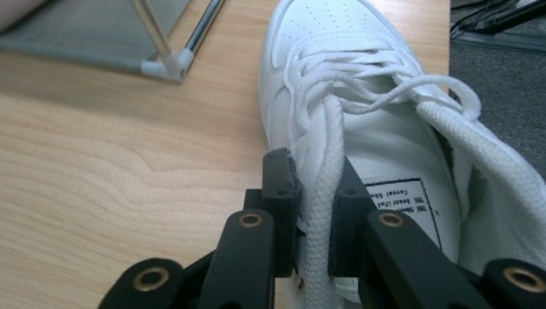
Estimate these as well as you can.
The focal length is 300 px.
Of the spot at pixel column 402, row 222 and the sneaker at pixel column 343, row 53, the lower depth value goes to the spot at pixel column 402, row 222.
